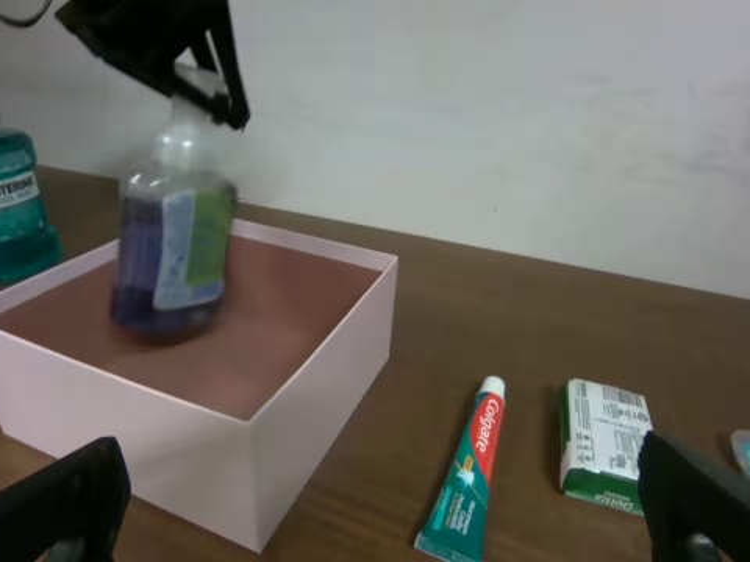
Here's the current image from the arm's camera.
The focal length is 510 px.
<question>From where this photo was taken, how far away is the toothpaste tube at (x=453, y=536) in millimeters?</question>
<answer>roughly 264 mm</answer>
<question>Is the target, the toothpaste tube at (x=453, y=536), left or right of where the fingers are?</question>
<answer>right</answer>
